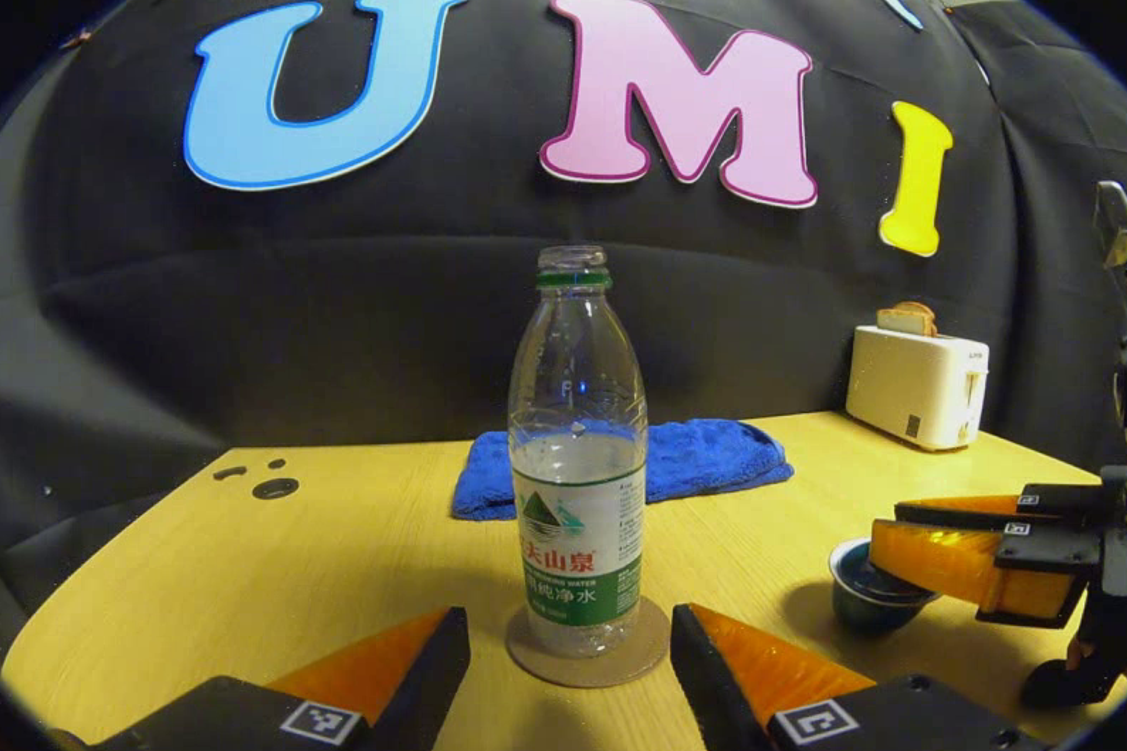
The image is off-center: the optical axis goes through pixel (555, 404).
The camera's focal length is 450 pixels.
Give the 3D coordinates of the bottle relative to the camera origin, in m, with the axis convention x right, y down, z forward.

0.005, -0.006, 0.169

